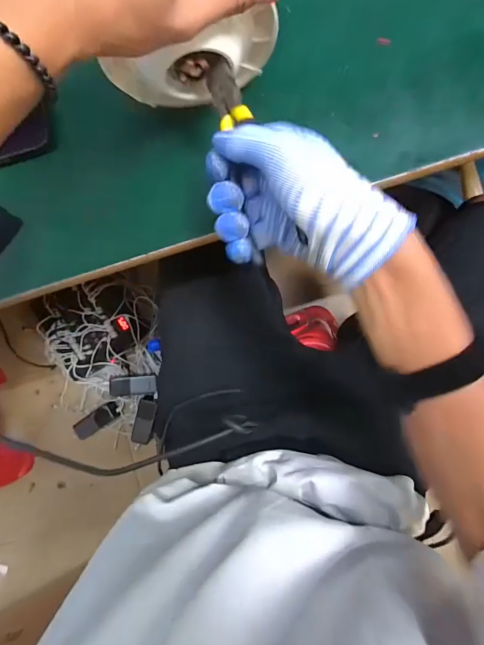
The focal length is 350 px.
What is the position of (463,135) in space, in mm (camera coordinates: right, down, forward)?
(180, -152, 271)

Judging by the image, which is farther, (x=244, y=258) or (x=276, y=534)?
(x=276, y=534)

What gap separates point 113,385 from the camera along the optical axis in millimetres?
1047

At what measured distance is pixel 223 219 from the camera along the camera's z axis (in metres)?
0.249

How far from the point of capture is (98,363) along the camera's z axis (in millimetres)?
1047

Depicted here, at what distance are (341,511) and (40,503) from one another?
45.90 inches

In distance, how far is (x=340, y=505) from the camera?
0.391 m

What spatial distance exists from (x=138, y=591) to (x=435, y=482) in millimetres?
215

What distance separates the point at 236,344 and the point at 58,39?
355 mm

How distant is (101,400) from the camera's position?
1129mm

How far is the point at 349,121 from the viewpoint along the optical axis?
0.961ft

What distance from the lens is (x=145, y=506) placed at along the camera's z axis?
34.0cm

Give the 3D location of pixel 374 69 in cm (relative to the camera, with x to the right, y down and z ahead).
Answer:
(11.3, -21.6, 28.3)

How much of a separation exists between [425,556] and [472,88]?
0.405m

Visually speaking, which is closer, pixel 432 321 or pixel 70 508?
pixel 432 321

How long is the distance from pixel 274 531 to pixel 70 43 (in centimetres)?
35.0

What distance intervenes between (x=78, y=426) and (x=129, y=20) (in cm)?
114.3

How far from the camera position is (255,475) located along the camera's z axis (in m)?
0.403

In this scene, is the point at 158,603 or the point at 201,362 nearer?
the point at 158,603

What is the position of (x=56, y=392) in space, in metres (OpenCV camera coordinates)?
(-0.586, 0.217, 1.155)

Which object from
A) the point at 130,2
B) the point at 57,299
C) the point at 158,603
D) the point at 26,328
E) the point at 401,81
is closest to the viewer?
the point at 130,2

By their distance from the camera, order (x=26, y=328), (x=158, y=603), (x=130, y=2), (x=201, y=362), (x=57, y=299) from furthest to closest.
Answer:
1. (x=26, y=328)
2. (x=57, y=299)
3. (x=201, y=362)
4. (x=158, y=603)
5. (x=130, y=2)

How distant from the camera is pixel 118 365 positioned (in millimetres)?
1105
